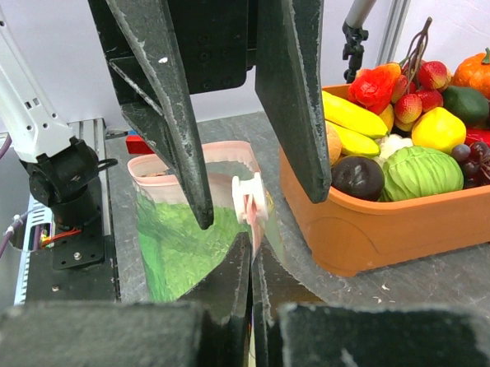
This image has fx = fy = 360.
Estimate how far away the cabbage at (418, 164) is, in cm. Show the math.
Physical size ≈ 6.2 cm
Opposite edges: (415, 145), (424, 196)
Apparent size = √((424 - 415)² + (196 - 145)²) = 52 px
Distance = focal length × physical size / apparent size = 360 × 6.2 / 52 = 42.9 cm
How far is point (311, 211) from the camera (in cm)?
46.4
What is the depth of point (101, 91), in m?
0.762
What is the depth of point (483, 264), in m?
0.533
